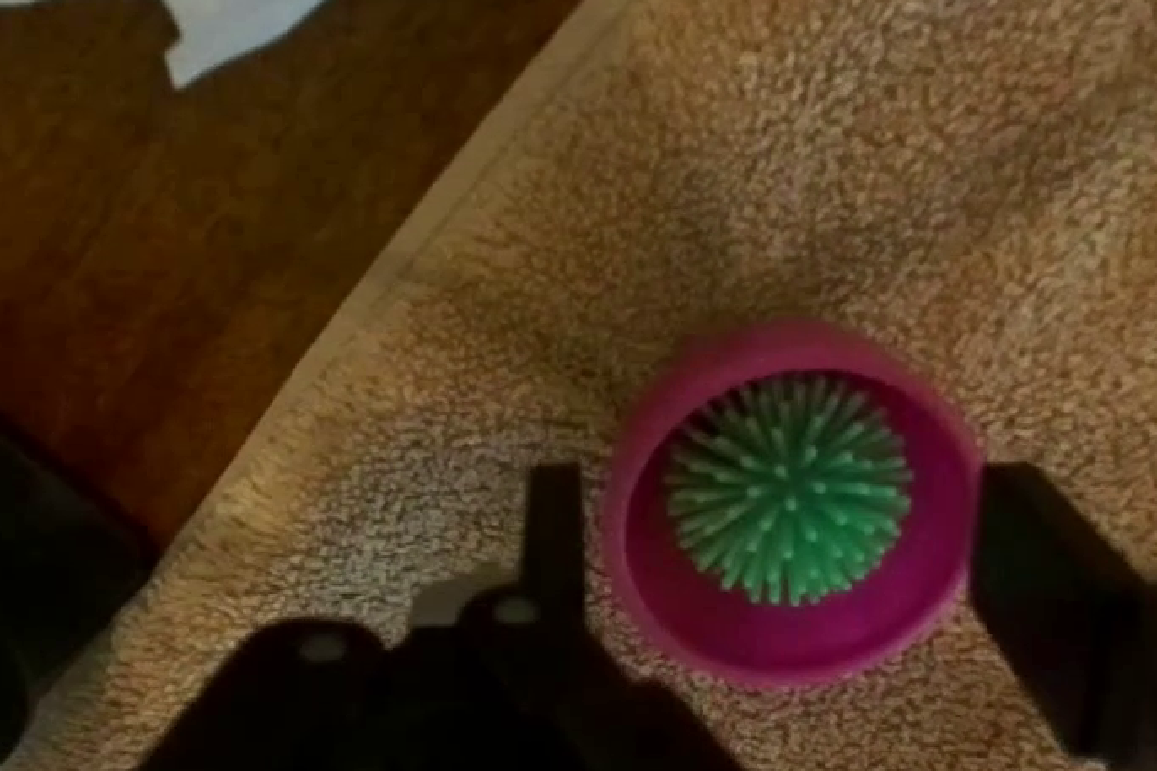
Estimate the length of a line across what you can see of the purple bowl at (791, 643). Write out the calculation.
Real size ~ 5.8 cm
Edge pixels: (740, 684), (843, 331)
Size in the image = sqrt((843 - 740)**2 + (684 - 331)**2) = 368 px
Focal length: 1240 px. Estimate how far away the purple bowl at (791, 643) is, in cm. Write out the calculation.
Distance = focal length * real size / size in the image = 1240 * 5.8 / 368 = 19.5 cm
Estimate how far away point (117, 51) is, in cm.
19.5
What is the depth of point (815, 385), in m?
0.180
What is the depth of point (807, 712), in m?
0.245
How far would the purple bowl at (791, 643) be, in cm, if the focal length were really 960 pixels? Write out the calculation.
Distance = focal length * real size / size in the image = 960 * 5.8 / 368 = 15.1 cm
